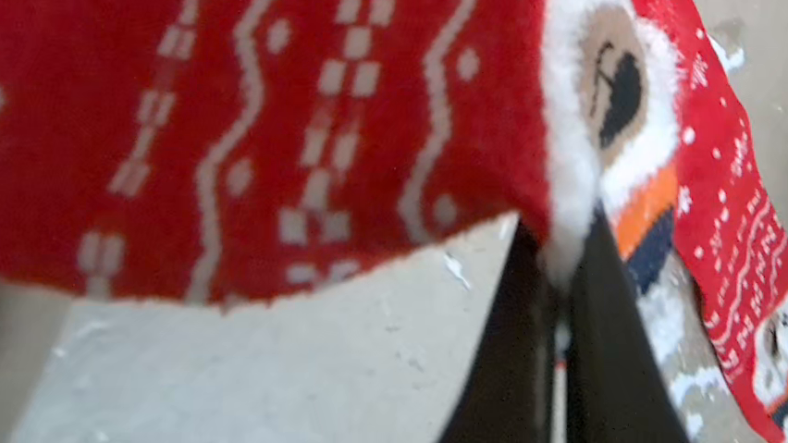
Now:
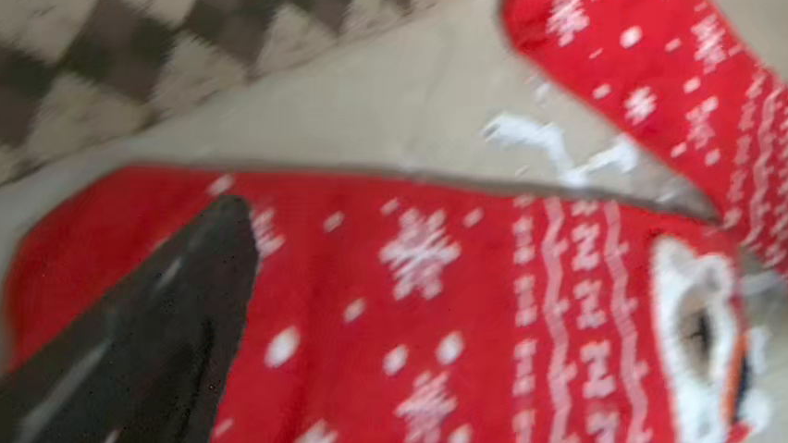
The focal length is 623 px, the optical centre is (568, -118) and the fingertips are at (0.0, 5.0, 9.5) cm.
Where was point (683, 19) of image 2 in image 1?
[728, 131]
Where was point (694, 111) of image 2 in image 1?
[717, 219]
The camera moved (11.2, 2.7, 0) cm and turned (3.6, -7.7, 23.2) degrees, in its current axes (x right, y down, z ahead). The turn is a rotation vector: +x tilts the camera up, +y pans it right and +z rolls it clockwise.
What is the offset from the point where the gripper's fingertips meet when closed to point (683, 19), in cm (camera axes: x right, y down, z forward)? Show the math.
Match in image 1: (728, 131)
Lens distortion: small
With the camera's turn undone = (728, 131) rotated by (-3.6, 7.7, -23.2) degrees = (927, 84)
Parallax in x = 927 - 683 = 244 px
Pixels from centre = 927 - 568 = 359 px
Depth = (focal length * move right - pixels from centre * move ahead) / parallax = (623 * 11.2 - 359 * 0) / 244 = (6977.6 - 0) / 244 = 6977.6 / 244 = 28.6 cm
Right of the camera: about 5.3 cm
Down from the camera: about 5.9 cm
From the fingertips = (right, down, depth) - fingertips = (5.3, 5.9, 28.6) - (0.0, 5.0, 9.5) = (5.3, 0.9, 19.1) cm
Would closing now pinch that exact spot? no
